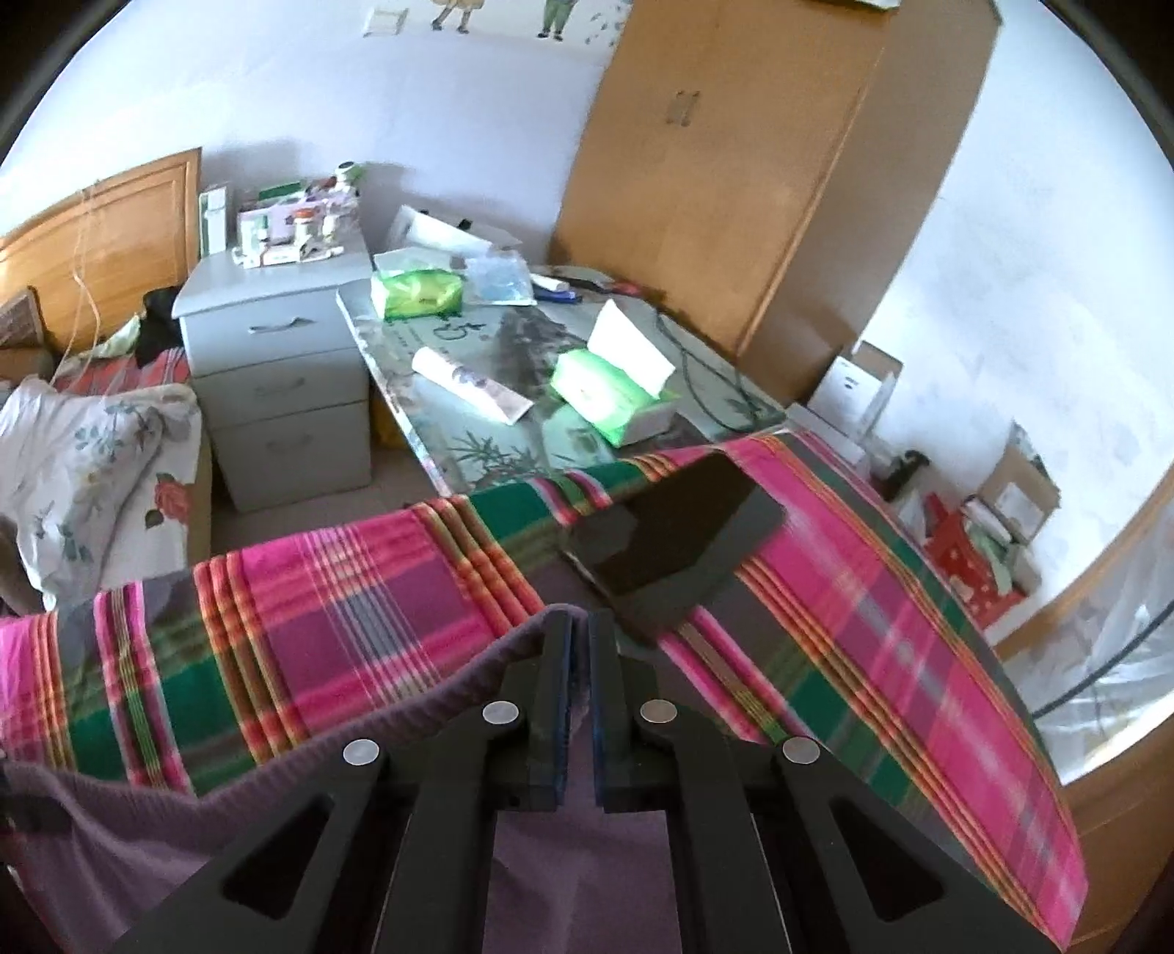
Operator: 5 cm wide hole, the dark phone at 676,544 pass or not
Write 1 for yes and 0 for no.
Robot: 0
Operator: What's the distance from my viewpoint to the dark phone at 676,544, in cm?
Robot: 26.1 cm
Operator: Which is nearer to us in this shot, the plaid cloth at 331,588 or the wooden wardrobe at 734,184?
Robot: the plaid cloth
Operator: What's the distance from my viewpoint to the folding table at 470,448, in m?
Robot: 0.470 m
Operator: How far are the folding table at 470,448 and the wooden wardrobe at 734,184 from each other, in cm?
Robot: 79.7 cm
